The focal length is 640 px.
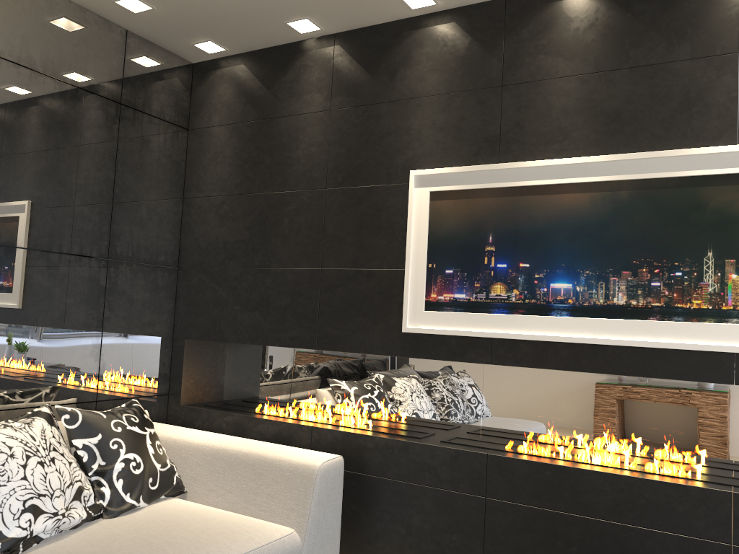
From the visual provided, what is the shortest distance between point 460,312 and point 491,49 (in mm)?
1266

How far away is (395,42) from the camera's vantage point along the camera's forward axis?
3.32 metres

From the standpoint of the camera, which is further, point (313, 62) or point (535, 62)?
point (313, 62)

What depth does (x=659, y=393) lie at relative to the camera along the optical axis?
2.91 meters

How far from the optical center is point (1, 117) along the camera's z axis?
9.86 feet

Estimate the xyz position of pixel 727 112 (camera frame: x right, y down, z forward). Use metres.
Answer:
(1.42, -0.65, 2.54)

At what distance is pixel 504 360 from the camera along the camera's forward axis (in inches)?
114

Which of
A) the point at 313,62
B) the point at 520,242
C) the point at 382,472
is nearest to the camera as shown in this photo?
the point at 520,242

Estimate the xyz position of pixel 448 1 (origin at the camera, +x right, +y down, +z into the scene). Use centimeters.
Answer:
(38, -134, 311)

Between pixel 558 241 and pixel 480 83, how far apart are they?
2.85 ft

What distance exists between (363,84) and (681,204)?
5.57ft

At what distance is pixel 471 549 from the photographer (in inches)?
114

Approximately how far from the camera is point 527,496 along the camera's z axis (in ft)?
9.16

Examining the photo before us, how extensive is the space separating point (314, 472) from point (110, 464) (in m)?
0.88

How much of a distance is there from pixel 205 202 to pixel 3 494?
81.5 inches

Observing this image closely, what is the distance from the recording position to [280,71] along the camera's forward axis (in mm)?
3697

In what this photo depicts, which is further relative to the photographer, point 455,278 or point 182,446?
point 182,446

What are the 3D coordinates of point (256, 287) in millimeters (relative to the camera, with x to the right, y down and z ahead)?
(-643, 60, 3646)

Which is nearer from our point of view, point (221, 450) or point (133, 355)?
point (221, 450)

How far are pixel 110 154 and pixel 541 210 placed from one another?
2331 millimetres

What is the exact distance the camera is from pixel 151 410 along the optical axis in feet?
12.5

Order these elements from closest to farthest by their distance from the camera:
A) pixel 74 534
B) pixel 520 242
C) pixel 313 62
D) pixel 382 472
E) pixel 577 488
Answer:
pixel 74 534 < pixel 577 488 < pixel 520 242 < pixel 382 472 < pixel 313 62

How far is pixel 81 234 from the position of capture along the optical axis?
3.38m
